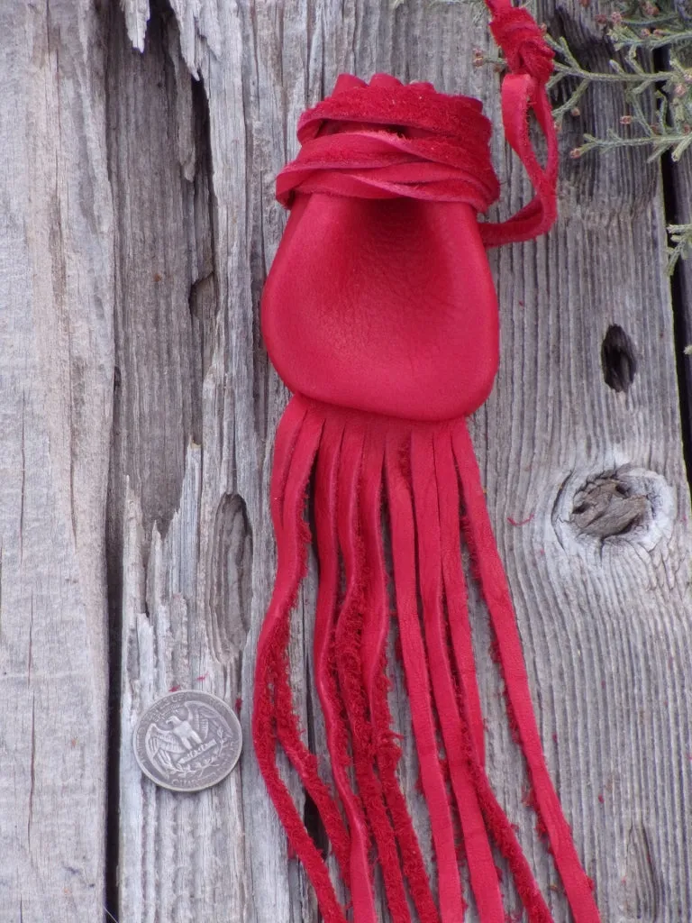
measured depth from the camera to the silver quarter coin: 0.34 m.
